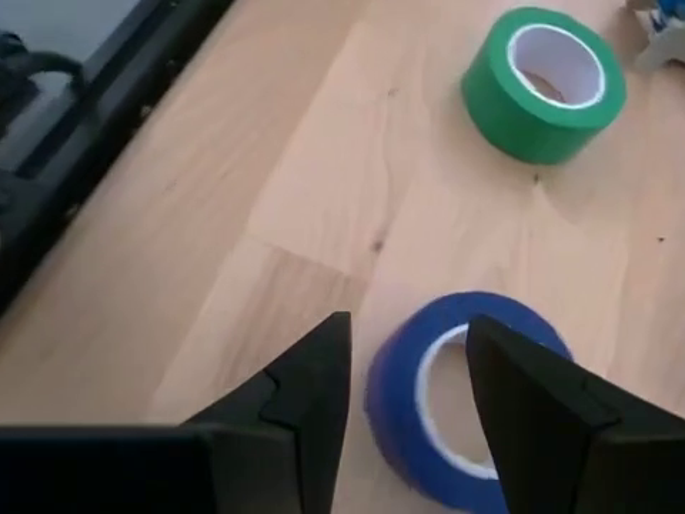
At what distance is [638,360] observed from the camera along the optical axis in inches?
6.45

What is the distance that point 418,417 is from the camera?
122mm

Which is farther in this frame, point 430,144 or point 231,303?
point 430,144

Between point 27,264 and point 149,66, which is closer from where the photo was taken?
point 27,264

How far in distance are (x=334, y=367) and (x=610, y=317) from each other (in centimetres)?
13.5

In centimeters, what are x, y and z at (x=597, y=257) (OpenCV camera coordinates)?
(10.1, 0.0, 17.7)

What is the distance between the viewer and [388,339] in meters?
0.139

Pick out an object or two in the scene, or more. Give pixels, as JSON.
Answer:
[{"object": "blue tape roll", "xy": [467, 400]}]

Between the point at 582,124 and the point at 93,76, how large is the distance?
180mm

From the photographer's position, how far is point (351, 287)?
6.23 inches

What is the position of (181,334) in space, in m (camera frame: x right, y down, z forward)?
(-0.049, 0.024, 0.145)

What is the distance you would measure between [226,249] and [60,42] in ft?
0.328

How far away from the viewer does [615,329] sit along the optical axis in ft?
0.548

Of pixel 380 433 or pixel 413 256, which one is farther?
pixel 413 256

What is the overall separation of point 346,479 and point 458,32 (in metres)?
0.192

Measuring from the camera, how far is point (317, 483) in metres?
0.071

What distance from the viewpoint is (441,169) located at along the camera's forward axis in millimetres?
181

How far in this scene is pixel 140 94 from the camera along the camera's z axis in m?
0.173
